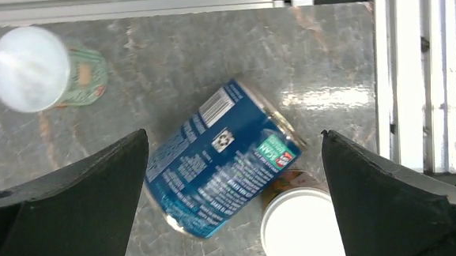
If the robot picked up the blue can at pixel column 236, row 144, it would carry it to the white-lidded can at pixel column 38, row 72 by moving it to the left in the frame.
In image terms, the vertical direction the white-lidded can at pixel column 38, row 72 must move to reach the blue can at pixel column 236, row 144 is down.
